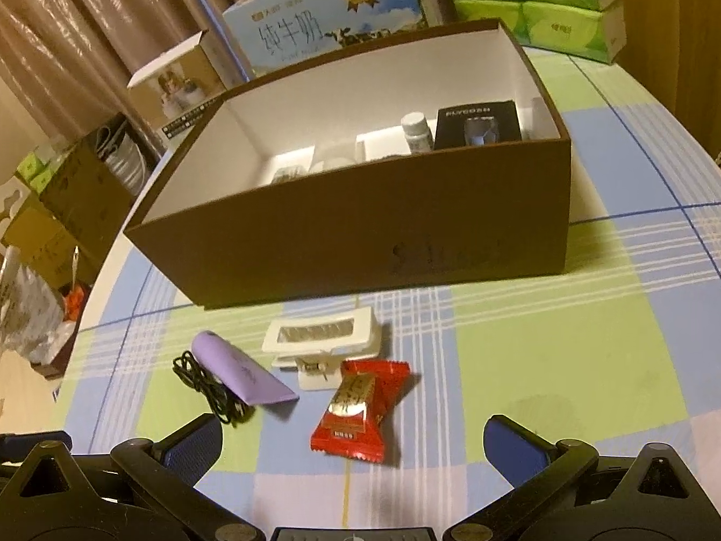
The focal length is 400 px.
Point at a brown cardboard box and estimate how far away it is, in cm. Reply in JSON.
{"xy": [487, 212], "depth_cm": 23.1}
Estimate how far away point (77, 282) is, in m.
0.994
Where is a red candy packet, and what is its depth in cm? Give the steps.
Position in the image: (347, 431)
Edges: (345, 456), (374, 359)
Span in the image = sqrt((374 - 345)^2 + (456 - 359)^2) = 101 px
Physical span: about 6.6 cm
Depth = focal length * physical span / span in the image = 400 * 6.6 / 101 = 26.1 cm
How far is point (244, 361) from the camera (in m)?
0.307
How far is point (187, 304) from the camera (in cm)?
40.4
